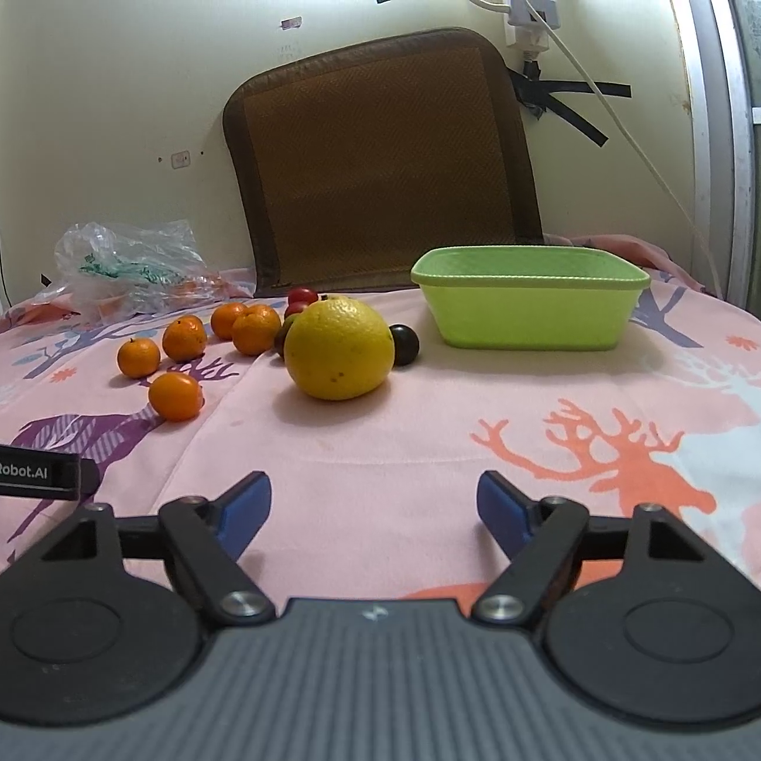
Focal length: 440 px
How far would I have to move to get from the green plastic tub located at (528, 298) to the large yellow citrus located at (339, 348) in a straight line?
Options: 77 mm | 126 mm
126 mm
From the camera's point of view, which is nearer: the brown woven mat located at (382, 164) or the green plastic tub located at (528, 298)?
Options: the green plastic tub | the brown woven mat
the green plastic tub
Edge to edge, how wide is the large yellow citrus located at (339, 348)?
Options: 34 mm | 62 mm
62 mm
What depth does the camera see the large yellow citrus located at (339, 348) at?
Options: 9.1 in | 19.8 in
9.1 in
